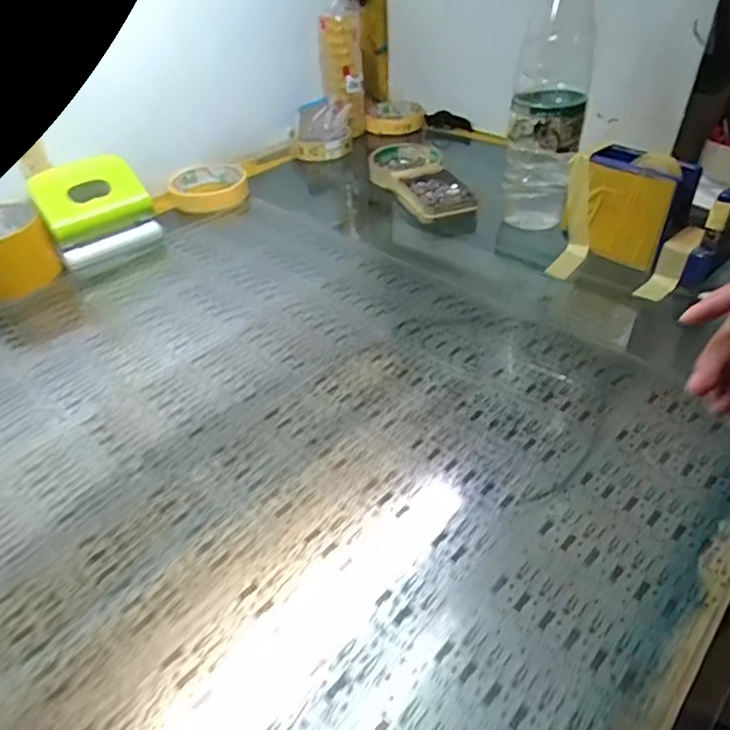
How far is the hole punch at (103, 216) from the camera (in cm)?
55.4
